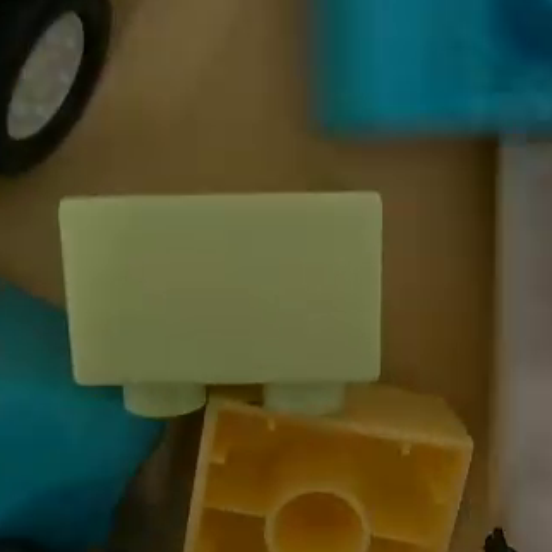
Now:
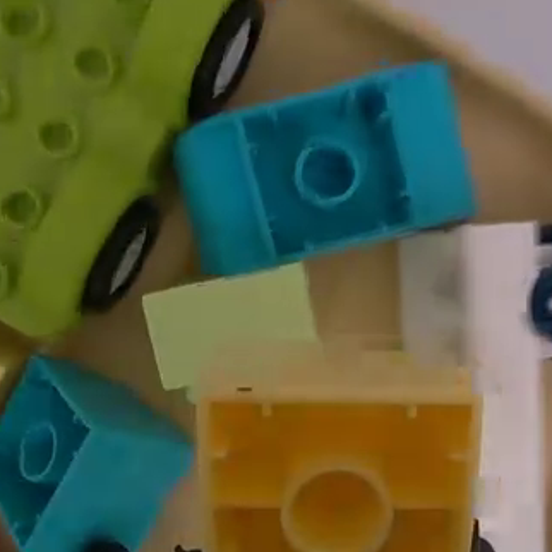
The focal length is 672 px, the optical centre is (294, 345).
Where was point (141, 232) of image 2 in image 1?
[62, 22]
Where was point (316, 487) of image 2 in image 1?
moved
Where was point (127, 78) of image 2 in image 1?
out of view
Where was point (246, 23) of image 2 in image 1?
out of view
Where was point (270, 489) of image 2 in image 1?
moved
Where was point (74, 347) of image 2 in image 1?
out of view
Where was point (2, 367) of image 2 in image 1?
out of view
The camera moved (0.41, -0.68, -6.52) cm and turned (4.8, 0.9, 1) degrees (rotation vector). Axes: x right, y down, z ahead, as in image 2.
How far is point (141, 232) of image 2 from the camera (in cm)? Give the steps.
In image 1: (62, 22)
Lens distortion: small
Without the rotation = (62, 22) rotated by (-4.8, -0.9, -1) degrees = (54, 91)
Parallax in y = 91 - 232 = -141 px
Pixels from centre = 91 - 345 = -254 px
Depth = (focal length * move down - pixels from centre * move ahead) / parallax = (672 * (-0.68) - (-254) * (-6.52)) / (-141) = (-456.96 - 1656.08) / (-141) = -2113.04 / (-141) = 15.0 cm
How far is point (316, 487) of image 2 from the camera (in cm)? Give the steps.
In image 1: it moved, so can't triangulate
Estimated depth ~ 7.5 cm
